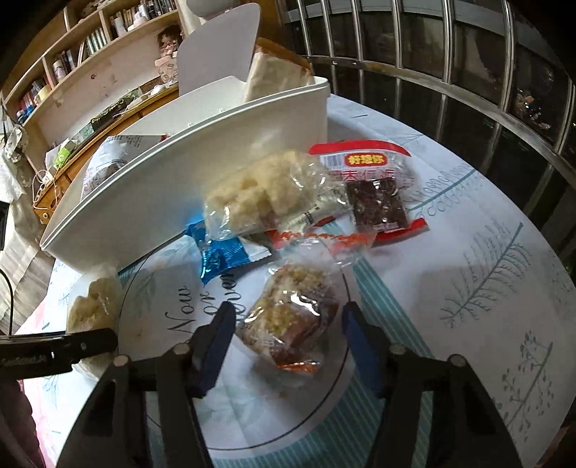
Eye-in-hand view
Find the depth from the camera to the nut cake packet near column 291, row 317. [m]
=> 0.104 metres.
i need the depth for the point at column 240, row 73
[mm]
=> The depth is 472 millimetres.
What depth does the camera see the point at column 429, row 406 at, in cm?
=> About 8.5 centimetres from the camera.
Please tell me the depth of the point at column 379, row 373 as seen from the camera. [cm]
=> Roughly 6.4 centimetres from the viewpoint.
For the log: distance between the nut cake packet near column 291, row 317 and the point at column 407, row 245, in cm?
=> Roughly 10.7 centimetres.
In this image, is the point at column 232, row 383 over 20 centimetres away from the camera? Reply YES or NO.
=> NO
